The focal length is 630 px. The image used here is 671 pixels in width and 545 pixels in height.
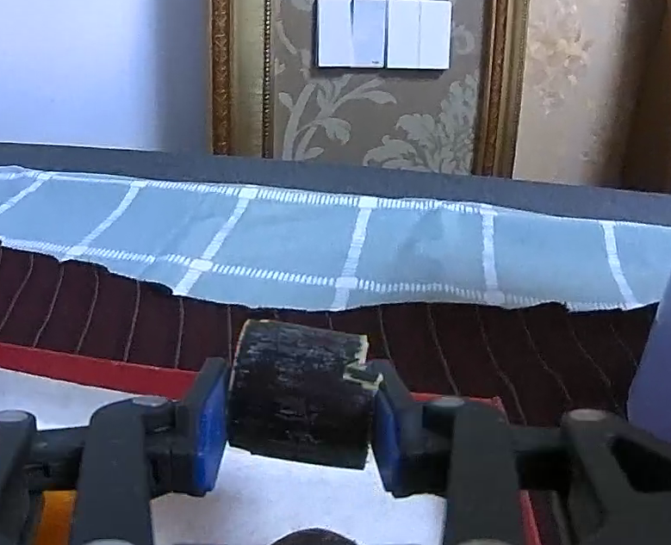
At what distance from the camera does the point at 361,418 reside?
0.125 m

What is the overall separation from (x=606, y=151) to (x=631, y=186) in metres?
0.071

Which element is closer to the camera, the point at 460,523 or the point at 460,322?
the point at 460,523

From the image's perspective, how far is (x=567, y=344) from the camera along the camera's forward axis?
0.322m

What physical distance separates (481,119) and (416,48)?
138 millimetres

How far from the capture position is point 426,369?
303 millimetres

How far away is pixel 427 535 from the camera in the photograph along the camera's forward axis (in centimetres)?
21.5

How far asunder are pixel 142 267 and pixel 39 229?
10.1cm

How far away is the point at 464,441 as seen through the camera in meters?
0.087

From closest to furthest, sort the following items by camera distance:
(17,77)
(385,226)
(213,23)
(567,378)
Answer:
(567,378) → (385,226) → (213,23) → (17,77)

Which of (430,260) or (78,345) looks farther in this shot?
(430,260)

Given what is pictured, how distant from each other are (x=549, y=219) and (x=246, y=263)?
0.741ft

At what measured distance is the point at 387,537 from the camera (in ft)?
0.698

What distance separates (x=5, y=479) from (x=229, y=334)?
0.254 metres

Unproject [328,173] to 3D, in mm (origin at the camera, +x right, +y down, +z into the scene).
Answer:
(-6, -83, 533)

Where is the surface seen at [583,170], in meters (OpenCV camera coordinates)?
(0.395, -0.156, 0.958)

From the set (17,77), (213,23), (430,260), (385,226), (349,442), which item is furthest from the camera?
(17,77)

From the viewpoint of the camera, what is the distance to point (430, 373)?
0.302 metres

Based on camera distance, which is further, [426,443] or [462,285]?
[462,285]

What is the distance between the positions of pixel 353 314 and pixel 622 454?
0.831 ft

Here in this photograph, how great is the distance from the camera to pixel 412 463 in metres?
0.099

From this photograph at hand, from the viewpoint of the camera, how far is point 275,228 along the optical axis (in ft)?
1.452

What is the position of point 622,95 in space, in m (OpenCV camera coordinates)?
(0.455, -0.269, 0.913)
